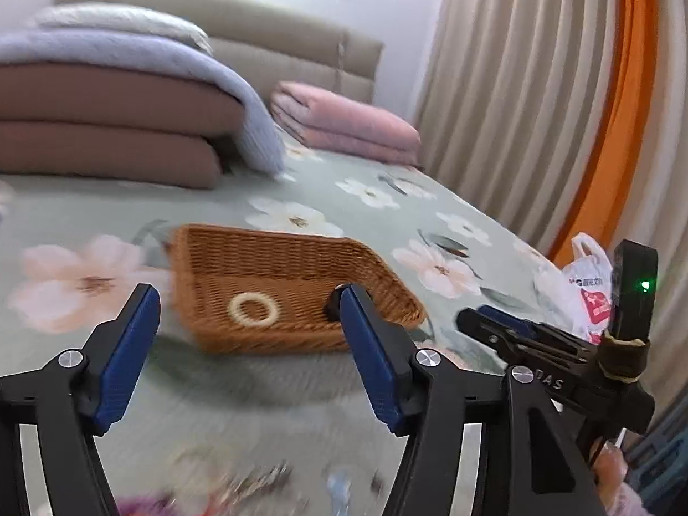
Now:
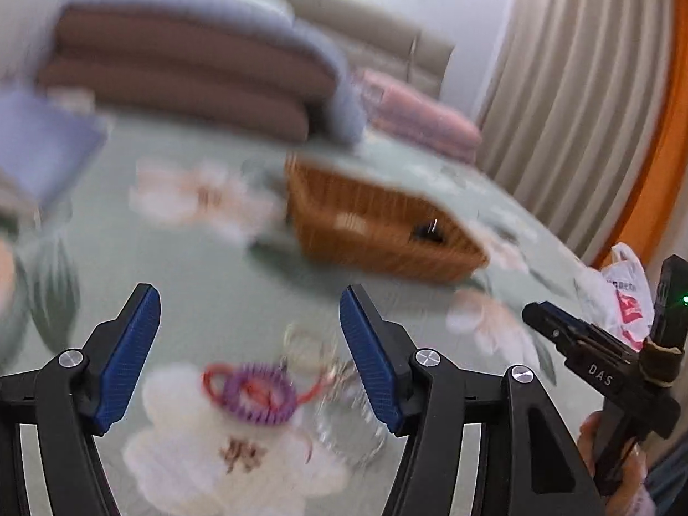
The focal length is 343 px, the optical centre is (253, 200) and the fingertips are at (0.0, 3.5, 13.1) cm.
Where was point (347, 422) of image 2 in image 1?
out of view
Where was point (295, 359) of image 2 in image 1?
[182, 486]
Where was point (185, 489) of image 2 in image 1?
out of view
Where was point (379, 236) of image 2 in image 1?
[284, 316]
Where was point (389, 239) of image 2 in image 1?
[296, 318]
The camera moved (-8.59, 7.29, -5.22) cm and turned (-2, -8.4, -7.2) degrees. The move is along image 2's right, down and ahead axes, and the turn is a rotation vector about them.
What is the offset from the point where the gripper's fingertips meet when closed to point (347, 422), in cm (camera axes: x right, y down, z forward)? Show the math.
In image 1: out of view, so can't triangulate
Depth by eye ≈ 21.1 cm
Right of the camera ≈ 7.1 cm
Down from the camera ≈ 16.7 cm
Offset = (right, down, depth) - fingertips = (7.1, 16.7, 21.1) - (0.0, 3.5, 13.1) = (7.1, 13.2, 8.0) cm
Between the fingers? no
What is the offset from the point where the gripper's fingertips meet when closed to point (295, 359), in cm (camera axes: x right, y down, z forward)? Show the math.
In image 1: (182, 486)
Lens distortion: too large to triangulate
Depth by eye ≈ 25.2 cm
Right of the camera ≈ 3.4 cm
Down from the camera ≈ 12.8 cm
Offset = (right, down, depth) - fingertips = (3.4, 12.8, 25.2) - (0.0, 3.5, 13.1) = (3.4, 9.3, 12.1) cm
Between the fingers? no
